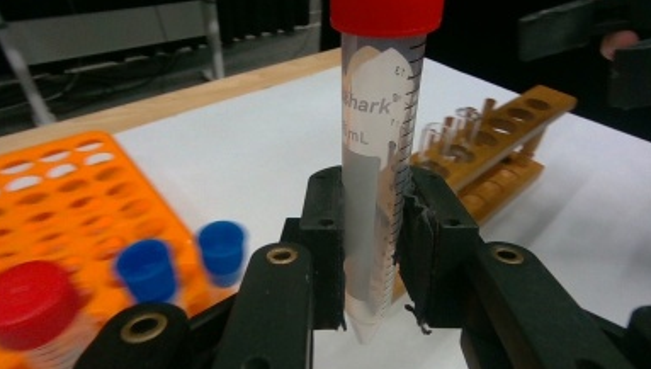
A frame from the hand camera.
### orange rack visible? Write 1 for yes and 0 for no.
1

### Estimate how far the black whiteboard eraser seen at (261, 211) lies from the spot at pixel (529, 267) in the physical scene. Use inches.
I can't tell, because I don't see any black whiteboard eraser.

